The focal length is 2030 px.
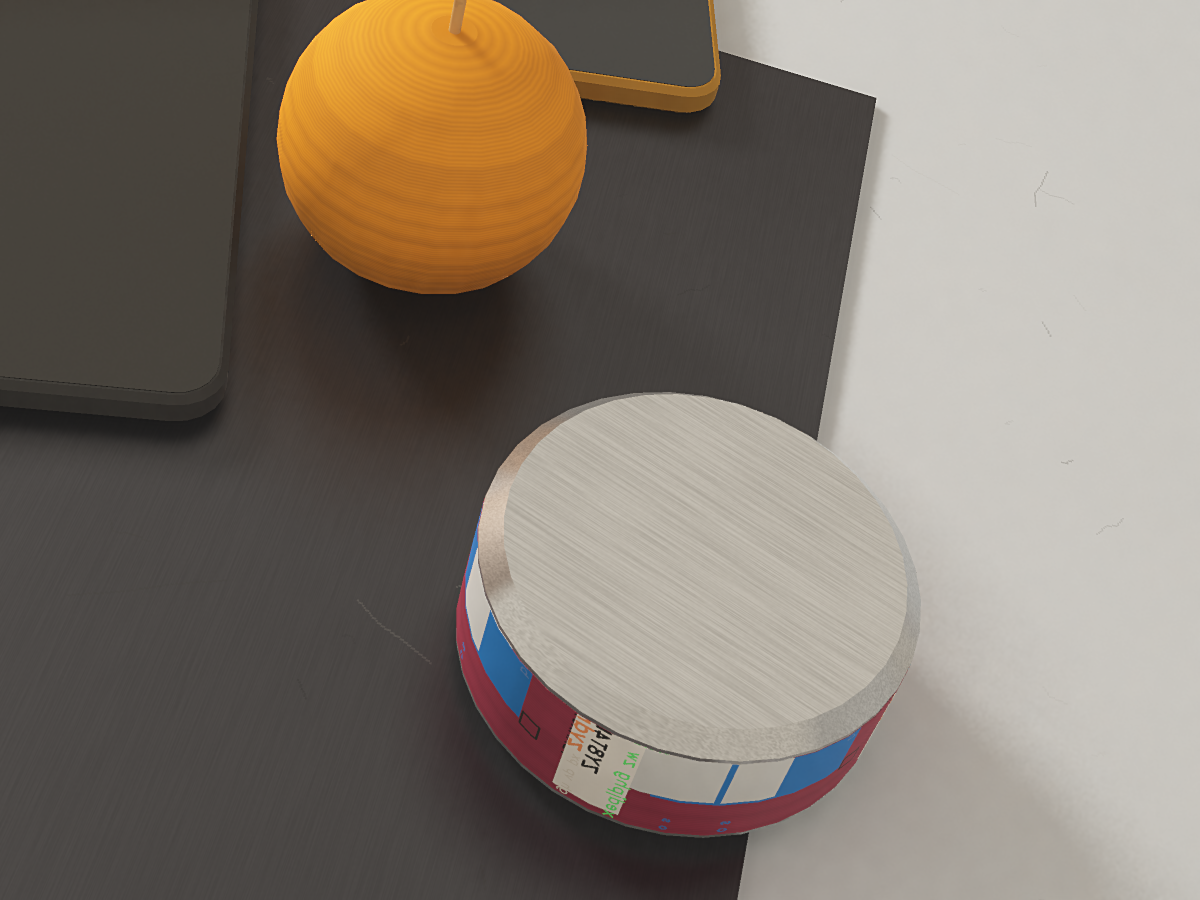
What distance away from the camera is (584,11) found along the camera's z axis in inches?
20.32

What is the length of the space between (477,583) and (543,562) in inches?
0.52

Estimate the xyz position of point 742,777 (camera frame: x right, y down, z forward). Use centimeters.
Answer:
(2.5, 5.8, 35.7)

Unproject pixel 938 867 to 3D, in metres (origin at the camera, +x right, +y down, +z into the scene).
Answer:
(0.065, 0.080, 0.387)

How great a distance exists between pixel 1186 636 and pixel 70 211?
25.7cm

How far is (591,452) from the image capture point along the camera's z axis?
0.386 meters

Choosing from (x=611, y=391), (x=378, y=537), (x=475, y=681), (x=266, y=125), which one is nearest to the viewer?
(x=475, y=681)

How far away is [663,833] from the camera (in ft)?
1.217

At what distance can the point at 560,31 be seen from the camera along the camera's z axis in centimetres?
50.9

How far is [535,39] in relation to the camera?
0.427 m

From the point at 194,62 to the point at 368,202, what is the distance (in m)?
0.087

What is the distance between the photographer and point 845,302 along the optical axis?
0.483 m

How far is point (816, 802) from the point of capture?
39.1cm

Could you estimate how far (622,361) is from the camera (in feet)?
1.481

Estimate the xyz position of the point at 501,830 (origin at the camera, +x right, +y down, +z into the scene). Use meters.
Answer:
(-0.018, 0.069, 0.370)

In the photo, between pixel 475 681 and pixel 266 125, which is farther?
pixel 266 125

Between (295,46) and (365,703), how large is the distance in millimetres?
189

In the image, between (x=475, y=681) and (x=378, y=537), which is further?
(x=378, y=537)

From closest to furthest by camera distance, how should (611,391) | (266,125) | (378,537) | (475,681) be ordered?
(475,681)
(378,537)
(611,391)
(266,125)

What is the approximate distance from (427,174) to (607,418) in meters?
0.063

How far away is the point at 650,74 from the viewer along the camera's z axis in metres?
0.505

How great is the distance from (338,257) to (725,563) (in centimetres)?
11.5

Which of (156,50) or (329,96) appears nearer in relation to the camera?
(329,96)
